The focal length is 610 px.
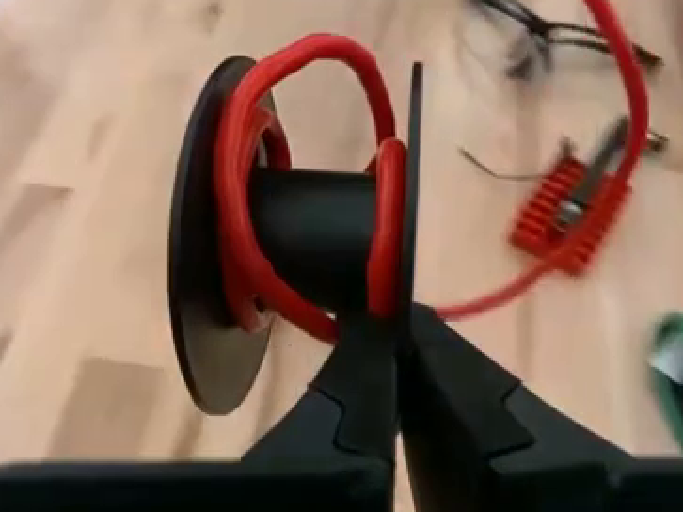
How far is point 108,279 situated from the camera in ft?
1.107

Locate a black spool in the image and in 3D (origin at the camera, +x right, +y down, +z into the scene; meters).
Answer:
(196,240), at (-0.025, -0.003, 0.105)

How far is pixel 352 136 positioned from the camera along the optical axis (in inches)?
15.23

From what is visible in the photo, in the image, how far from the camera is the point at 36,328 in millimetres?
324

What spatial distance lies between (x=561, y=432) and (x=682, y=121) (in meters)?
0.393

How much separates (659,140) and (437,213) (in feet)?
0.471

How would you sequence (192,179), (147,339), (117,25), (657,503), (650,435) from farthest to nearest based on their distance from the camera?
(117,25) → (147,339) → (650,435) → (192,179) → (657,503)

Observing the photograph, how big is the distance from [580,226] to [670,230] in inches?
2.37

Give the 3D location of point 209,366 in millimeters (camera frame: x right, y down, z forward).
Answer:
(-24, 20, 112)

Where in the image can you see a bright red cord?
[281,63]

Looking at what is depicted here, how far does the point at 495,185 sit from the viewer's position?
1.201 ft

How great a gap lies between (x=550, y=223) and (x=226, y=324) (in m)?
0.256

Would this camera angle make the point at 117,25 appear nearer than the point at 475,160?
No

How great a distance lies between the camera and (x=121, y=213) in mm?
360

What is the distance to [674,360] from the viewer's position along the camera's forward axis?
0.968 feet

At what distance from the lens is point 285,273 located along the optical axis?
4.60 inches

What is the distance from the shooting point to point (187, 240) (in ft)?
0.337

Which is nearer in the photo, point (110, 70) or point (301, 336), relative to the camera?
point (301, 336)

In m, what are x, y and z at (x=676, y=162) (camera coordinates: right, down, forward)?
(0.204, -0.057, 0.372)
